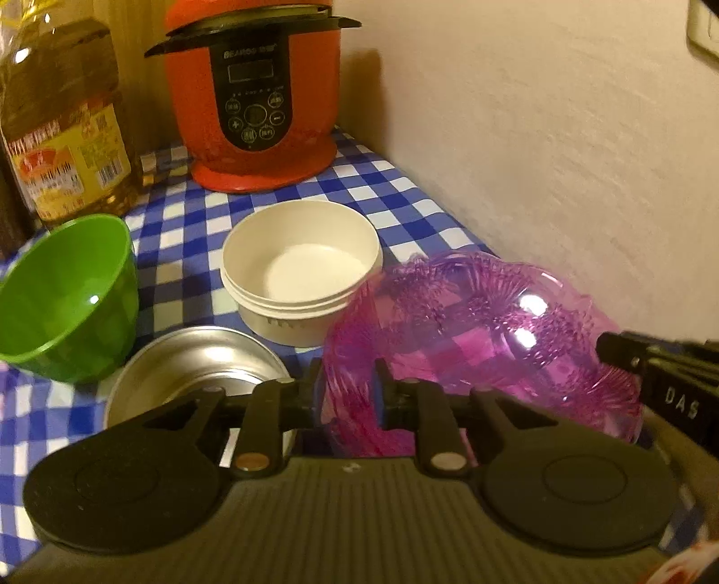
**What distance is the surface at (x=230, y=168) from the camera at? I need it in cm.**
35.7

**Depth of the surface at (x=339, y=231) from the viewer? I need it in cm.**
27.8

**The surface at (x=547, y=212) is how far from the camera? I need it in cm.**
24.2

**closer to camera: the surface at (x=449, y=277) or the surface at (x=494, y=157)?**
surface at (x=449, y=277)

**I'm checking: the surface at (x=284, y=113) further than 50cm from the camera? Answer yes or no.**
no

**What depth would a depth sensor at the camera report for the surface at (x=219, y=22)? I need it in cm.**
23.4

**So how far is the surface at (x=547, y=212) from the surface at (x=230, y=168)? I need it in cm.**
33.4

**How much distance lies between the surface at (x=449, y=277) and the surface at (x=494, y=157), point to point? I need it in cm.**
13.9

